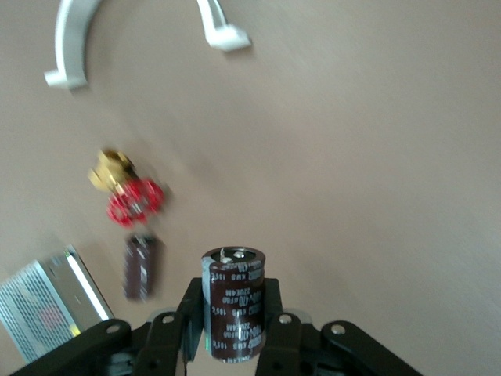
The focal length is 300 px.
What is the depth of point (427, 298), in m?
0.241
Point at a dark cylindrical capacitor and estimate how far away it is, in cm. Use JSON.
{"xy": [232, 269], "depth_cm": 13.4}
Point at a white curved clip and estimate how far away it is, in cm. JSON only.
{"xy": [227, 37], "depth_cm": 22.8}
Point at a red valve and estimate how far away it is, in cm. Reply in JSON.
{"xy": [139, 199], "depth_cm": 26.7}
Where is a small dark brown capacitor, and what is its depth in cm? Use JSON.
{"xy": [142, 247], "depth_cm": 29.7}
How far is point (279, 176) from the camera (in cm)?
26.0
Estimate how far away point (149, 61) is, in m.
0.277
